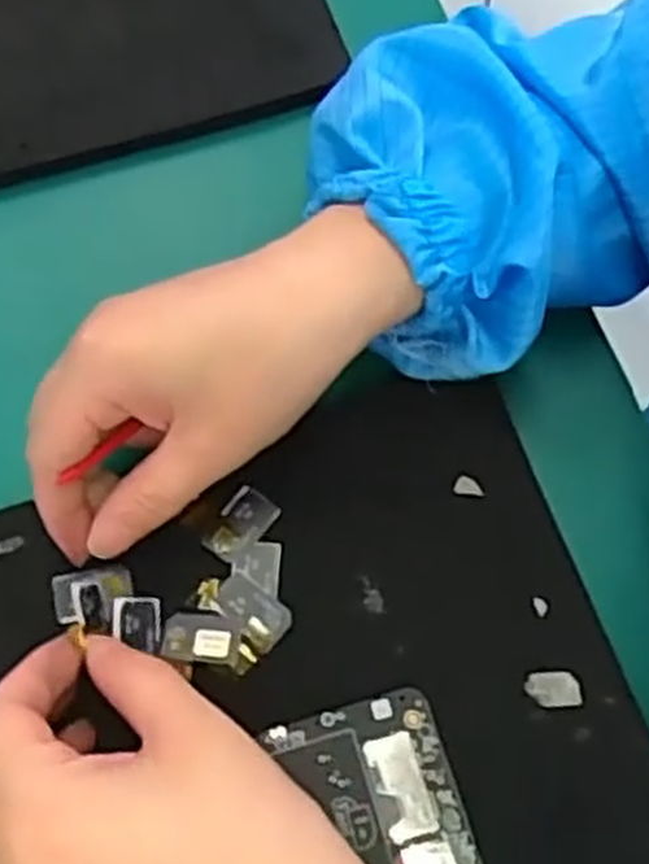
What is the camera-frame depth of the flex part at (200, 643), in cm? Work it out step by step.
Opposite edges: (161, 642), (238, 642)
Physical span across the view: about 2.5 cm
Span in the image = 238 - 161 = 77 px
Focal length: about 1020 px
Depth = focal length * physical span / span in the image = 1020 * 2.5 / 77 = 33.1 cm
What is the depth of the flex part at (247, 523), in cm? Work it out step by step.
Opposite edges: (263, 495), (217, 557)
Physical span across the view: about 2.6 cm
Span in the image = sqrt((263 - 217)^2 + (557 - 495)^2) = 77 px
Depth = focal length * physical span / span in the image = 1020 * 2.6 / 77 = 34.4 cm
